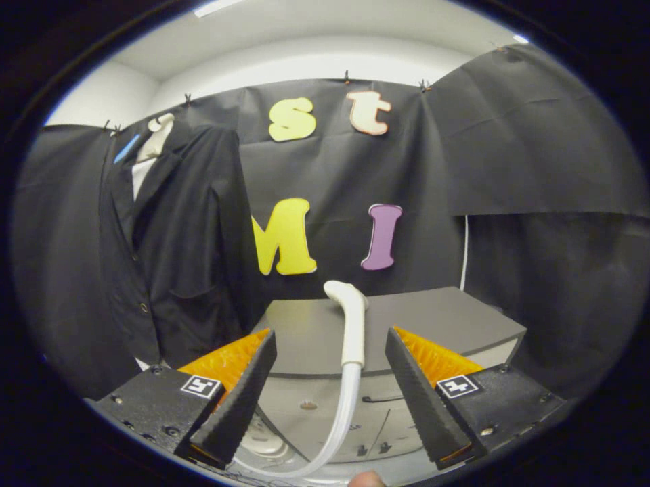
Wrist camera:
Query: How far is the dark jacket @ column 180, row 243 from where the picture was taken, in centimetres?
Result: About 33.5 centimetres from the camera.
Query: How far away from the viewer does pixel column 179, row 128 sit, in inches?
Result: Roughly 13.3 inches.
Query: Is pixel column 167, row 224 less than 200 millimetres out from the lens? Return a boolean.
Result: False
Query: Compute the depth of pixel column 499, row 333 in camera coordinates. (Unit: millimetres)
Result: Roughly 278 millimetres from the viewpoint.
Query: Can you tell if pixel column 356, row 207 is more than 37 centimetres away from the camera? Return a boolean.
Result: True
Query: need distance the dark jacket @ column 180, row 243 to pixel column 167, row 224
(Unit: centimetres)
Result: About 5.2 centimetres.
